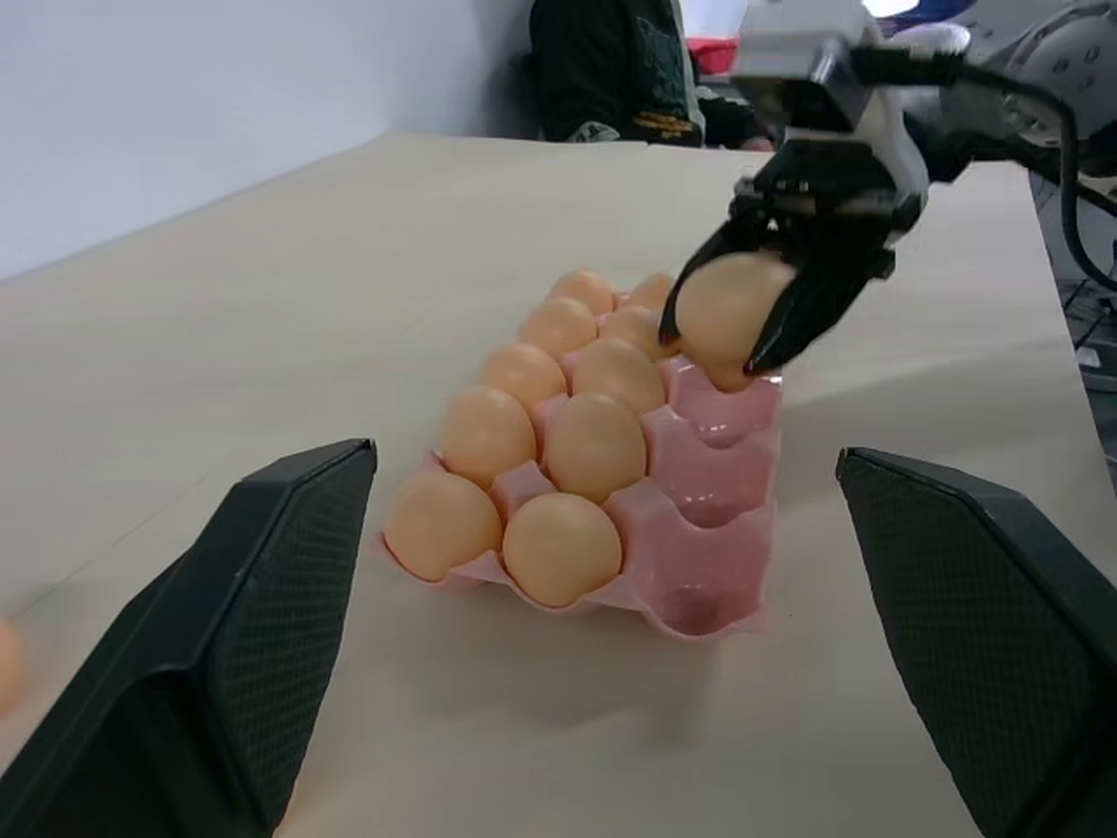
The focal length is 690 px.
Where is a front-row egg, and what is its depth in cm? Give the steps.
Location: (444, 522)
Opposite edges: (389, 548), (486, 496)
Size in the image = sqrt((486 - 389)^2 + (548 - 496)^2) = 110 px
Actual size ≈ 3.7 cm
Distance from the camera = focal length * actual size / size in the image = 690 * 3.7 / 110 = 23.2 cm
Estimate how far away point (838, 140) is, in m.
0.260
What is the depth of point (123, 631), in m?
0.060
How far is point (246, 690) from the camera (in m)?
0.064
